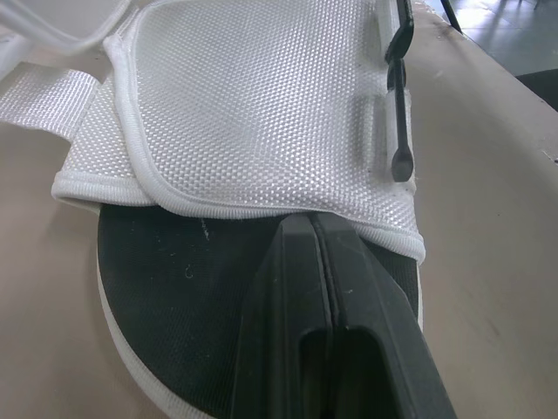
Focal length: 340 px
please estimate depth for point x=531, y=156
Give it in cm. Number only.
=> 14.6
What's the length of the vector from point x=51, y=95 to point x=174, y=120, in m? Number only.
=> 0.057
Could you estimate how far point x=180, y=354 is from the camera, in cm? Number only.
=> 8.2
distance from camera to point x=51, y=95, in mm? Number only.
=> 126
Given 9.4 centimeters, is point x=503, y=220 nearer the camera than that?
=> No.
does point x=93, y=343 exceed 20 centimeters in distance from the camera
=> No.
